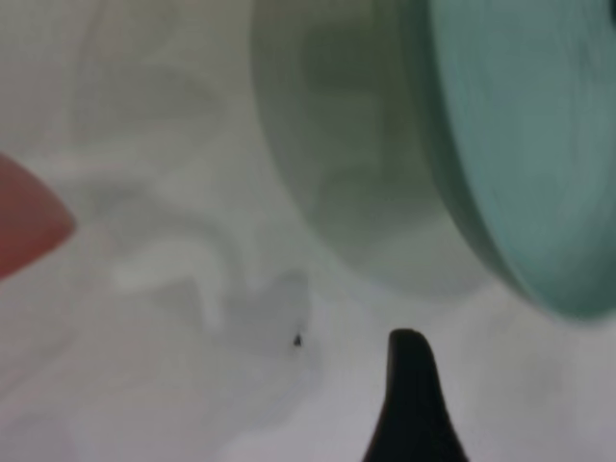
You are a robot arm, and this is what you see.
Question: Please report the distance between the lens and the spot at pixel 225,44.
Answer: 25 cm

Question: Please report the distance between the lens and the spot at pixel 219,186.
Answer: 25 cm

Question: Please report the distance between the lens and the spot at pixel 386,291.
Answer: 28 cm

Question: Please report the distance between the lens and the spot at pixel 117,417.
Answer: 23 cm

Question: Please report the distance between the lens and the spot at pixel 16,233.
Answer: 21 cm

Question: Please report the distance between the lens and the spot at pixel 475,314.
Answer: 31 cm

